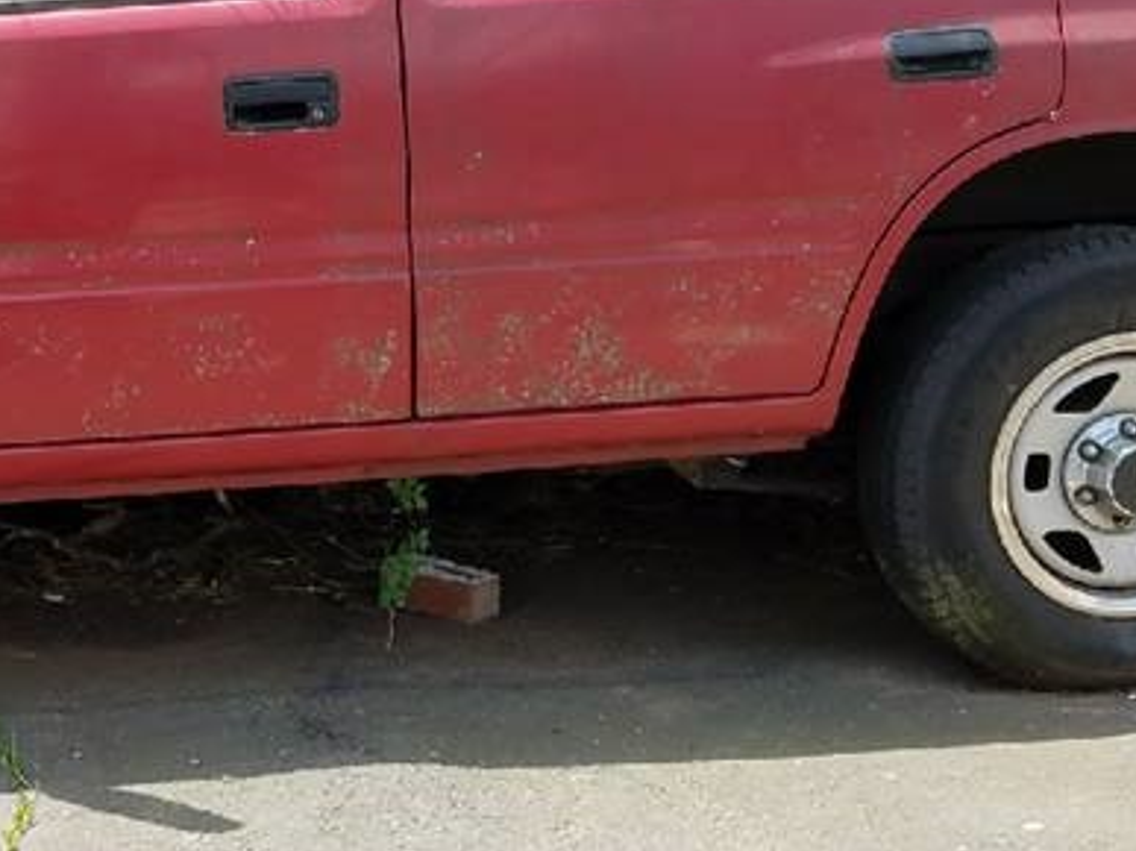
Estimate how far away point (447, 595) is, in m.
4.676
